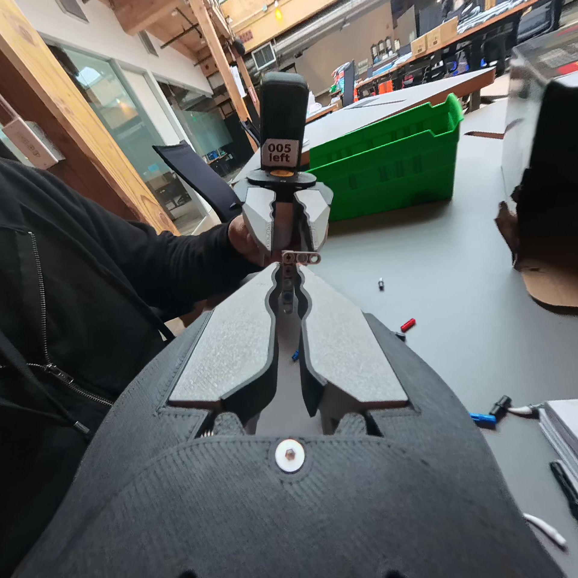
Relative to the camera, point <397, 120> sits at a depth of 47 centimetres.
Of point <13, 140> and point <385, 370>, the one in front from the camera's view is point <385, 370>.
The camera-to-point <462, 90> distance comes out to 63 centimetres.
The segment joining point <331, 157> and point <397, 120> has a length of 15 centimetres.
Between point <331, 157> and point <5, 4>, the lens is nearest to point <331, 157>.
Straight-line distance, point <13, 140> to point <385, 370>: 108 centimetres.
